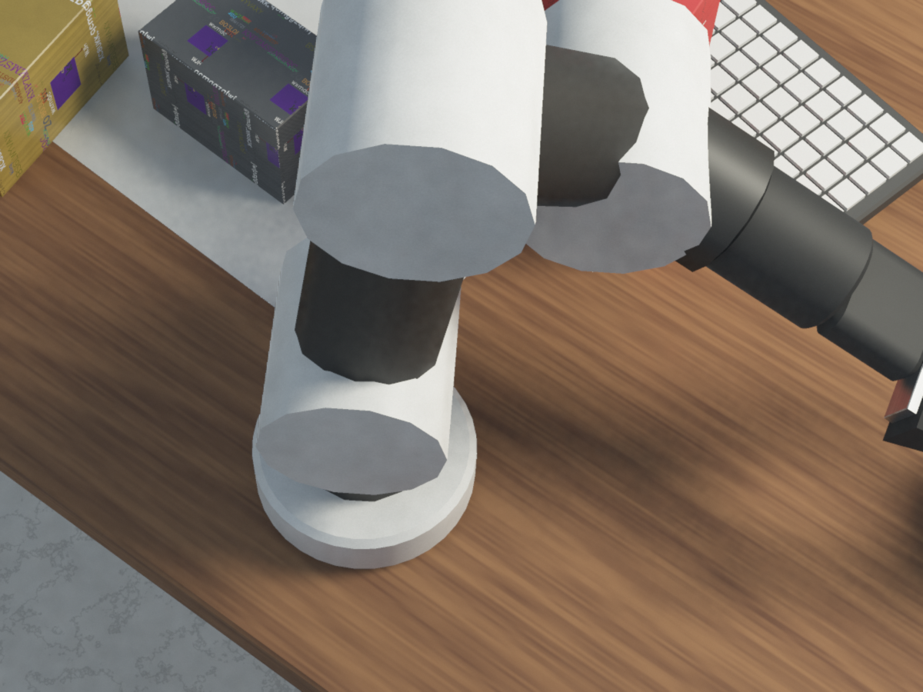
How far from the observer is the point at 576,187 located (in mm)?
784

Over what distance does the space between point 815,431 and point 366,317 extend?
0.347 m

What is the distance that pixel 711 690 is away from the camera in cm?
94.3

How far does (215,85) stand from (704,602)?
41.0 cm

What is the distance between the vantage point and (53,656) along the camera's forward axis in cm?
189.8

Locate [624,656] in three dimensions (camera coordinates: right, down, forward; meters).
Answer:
(0.088, 0.167, 0.952)

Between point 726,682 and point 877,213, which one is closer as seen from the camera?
point 726,682

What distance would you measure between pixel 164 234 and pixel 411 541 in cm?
26.4

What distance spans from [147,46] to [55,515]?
102.1cm

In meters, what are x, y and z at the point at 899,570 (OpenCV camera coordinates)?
(0.243, 0.124, 0.981)

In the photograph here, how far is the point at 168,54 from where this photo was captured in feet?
3.455

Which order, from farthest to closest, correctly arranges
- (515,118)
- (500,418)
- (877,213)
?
(877,213) → (500,418) → (515,118)

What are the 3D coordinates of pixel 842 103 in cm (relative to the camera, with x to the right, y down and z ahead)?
(24.2, -15.4, 112.3)

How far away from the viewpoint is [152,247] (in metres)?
1.073

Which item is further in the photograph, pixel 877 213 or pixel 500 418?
pixel 877 213

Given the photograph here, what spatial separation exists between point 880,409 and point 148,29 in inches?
19.23

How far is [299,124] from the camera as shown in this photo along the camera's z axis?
3.426ft

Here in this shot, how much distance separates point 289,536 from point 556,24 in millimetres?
316

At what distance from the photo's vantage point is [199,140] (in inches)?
43.69

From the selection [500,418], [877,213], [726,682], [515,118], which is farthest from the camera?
[877,213]

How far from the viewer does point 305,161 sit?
67.3cm

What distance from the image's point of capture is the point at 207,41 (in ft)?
3.464
